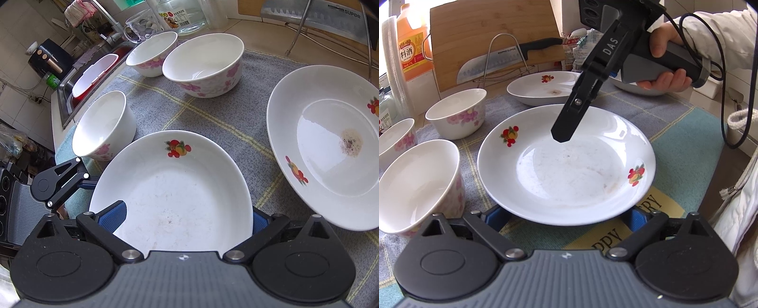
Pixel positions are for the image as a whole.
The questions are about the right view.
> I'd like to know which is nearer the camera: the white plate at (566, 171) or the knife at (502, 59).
The white plate.
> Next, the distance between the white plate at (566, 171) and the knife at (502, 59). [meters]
Looks like 0.344 meters.
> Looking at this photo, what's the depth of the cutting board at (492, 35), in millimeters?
It's about 330 millimeters away.
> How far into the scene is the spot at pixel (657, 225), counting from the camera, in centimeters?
Approximately 7.9 centimeters.
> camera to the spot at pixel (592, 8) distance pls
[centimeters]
About 14.5 centimeters from the camera.
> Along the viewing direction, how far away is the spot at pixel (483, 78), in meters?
Approximately 0.358 meters.
